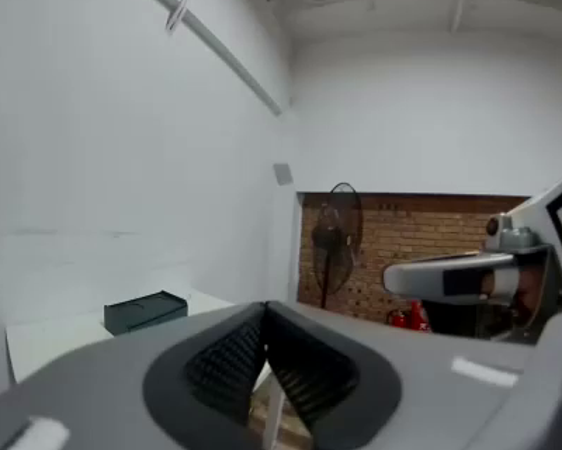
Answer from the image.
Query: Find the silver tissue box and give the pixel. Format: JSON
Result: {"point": null}
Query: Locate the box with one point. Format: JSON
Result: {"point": [144, 312]}
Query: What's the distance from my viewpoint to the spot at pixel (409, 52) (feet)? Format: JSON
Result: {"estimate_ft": 5.0}
